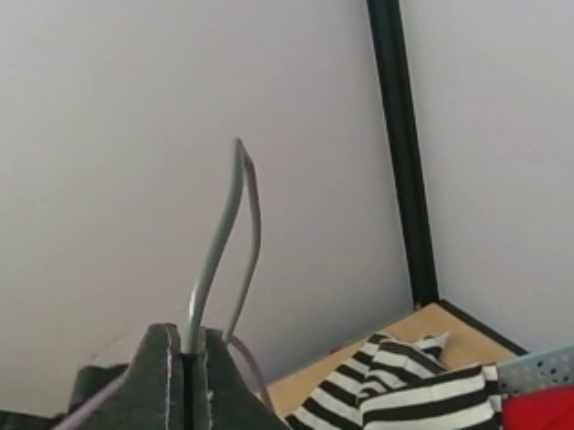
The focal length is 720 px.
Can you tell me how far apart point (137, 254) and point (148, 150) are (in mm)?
137

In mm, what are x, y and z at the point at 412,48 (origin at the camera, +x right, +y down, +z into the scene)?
(162, -218, 978)

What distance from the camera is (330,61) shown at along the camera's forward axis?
0.984m

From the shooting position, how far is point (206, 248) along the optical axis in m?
0.965

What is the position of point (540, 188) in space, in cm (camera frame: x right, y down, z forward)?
(28.7, -2.9, 85.4)

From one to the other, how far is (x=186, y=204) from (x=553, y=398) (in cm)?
49.0

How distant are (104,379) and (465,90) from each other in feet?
1.974

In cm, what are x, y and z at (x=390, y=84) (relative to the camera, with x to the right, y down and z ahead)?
(14.0, -17.8, 101.7)

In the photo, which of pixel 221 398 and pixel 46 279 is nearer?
pixel 221 398

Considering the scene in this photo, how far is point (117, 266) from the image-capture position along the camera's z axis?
0.910 metres

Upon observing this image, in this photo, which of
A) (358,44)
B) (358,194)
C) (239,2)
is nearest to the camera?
(239,2)

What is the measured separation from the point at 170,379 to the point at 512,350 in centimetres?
94.7

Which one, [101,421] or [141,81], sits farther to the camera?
[141,81]

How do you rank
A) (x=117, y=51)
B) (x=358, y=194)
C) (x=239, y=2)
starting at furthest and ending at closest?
(x=358, y=194), (x=239, y=2), (x=117, y=51)

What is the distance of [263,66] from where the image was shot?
0.939 m

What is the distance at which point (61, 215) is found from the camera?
85.8 cm

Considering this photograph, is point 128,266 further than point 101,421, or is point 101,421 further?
point 128,266

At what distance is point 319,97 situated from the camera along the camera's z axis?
38.95 inches

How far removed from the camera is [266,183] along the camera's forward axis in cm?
98.4

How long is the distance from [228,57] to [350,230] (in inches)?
12.64

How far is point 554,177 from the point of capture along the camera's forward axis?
82.6 cm

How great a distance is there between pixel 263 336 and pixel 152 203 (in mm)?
273

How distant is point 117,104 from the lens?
0.859 meters
